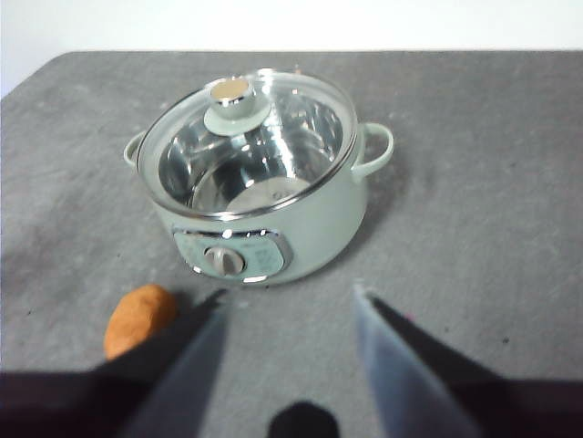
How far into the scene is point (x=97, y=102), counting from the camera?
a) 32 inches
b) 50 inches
a)
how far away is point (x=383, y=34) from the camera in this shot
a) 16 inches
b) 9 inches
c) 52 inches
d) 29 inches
d)
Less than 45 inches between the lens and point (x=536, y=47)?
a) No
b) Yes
b)
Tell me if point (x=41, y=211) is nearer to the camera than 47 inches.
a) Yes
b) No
a)
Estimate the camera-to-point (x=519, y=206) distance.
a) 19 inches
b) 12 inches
a)
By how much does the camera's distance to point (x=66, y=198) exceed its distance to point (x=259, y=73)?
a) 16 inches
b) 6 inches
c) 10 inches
b)
